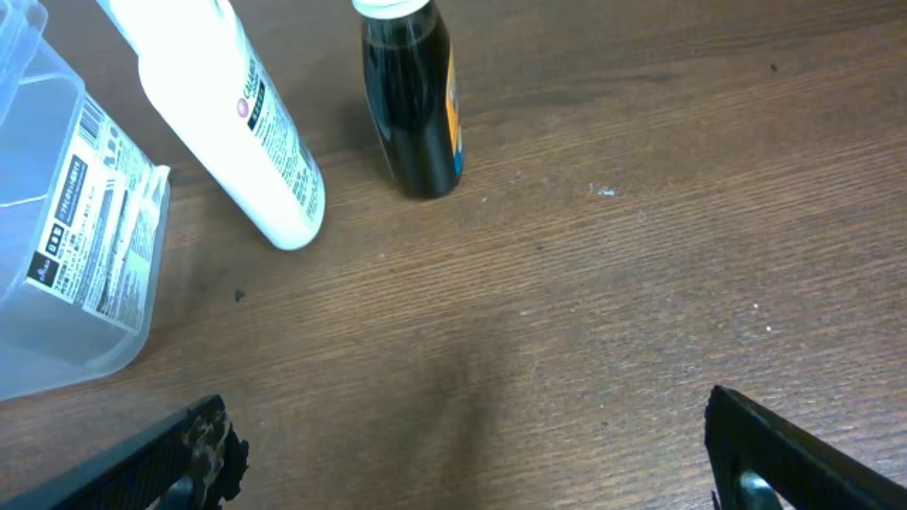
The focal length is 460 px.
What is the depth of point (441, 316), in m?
0.199
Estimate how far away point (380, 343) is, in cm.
19.6
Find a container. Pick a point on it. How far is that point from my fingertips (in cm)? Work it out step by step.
Where the fingertips would meet: pixel (448, 422), depth ~ 9.5 cm
Container: pixel (213, 94), depth ~ 14.7 cm
Forward = object depth - fingertip depth = 14.7 - 9.5 = 5.2 cm
Right of the fingertips ~ -7.6 cm
Down from the fingertips ~ -8.6 cm
Total distance = sqrt(forward**2 + right**2 + down**2) = sqrt(5.2**2 + (-7.6)**2 + (-8.6)**2) = 12.6 cm
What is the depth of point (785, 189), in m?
0.209
